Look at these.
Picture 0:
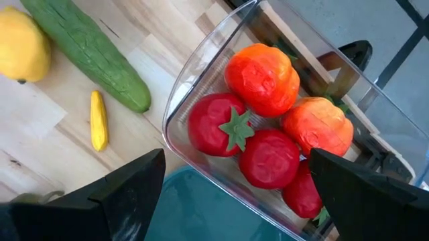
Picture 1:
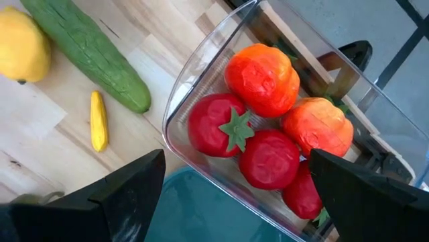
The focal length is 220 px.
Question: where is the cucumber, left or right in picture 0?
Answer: left

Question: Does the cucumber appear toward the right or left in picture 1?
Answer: left

